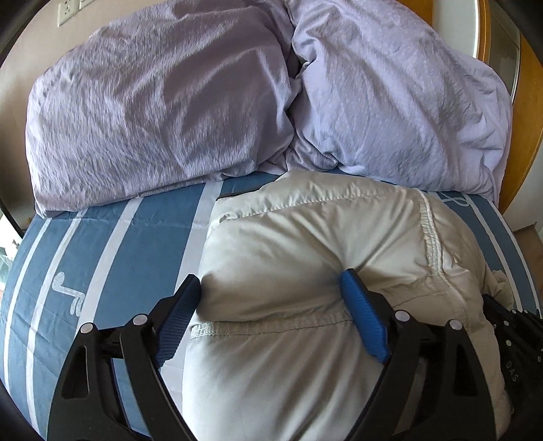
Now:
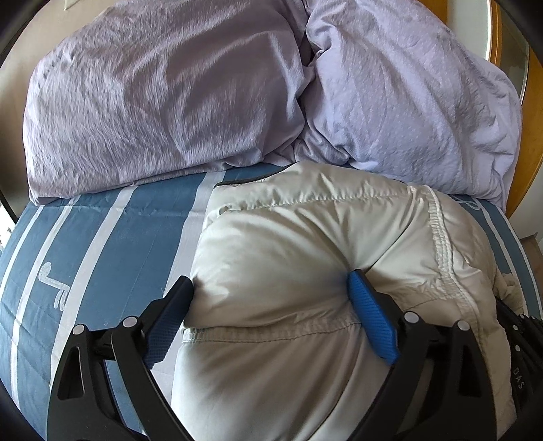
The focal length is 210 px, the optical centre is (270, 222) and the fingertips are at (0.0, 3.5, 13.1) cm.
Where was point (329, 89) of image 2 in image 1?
[315, 100]
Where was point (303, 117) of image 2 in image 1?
[293, 128]
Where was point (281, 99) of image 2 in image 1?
[271, 112]
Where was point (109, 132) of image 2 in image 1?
[113, 149]
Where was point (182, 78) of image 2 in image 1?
[179, 98]
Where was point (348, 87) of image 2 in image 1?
[332, 98]
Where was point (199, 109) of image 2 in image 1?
[196, 126]
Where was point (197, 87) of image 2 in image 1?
[193, 106]
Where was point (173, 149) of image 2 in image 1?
[174, 163]
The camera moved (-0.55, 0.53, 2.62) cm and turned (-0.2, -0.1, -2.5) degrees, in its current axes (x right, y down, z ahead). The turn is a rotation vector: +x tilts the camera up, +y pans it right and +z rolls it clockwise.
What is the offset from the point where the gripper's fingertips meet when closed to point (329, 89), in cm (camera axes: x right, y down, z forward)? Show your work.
In image 1: (315, 100)
Lens distortion: too large to triangulate
Depth by eye: about 21.8 cm
Right of the camera: about 7.4 cm
Down from the camera: about -16.9 cm
From the fingertips = (right, down, depth) - fingertips = (7.4, -16.9, 21.8) - (0.0, 3.5, 13.1) = (7.4, -20.4, 8.7) cm
Between the fingers? no
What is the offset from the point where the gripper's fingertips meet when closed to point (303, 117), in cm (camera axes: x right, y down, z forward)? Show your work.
In image 1: (293, 128)
Lens distortion: too large to triangulate
Depth by eye: about 26.0 cm
Right of the camera: about 4.6 cm
Down from the camera: about -14.4 cm
From the fingertips = (right, down, depth) - fingertips = (4.6, -14.4, 26.0) - (0.0, 3.5, 13.1) = (4.6, -17.9, 12.9) cm
Between the fingers? no
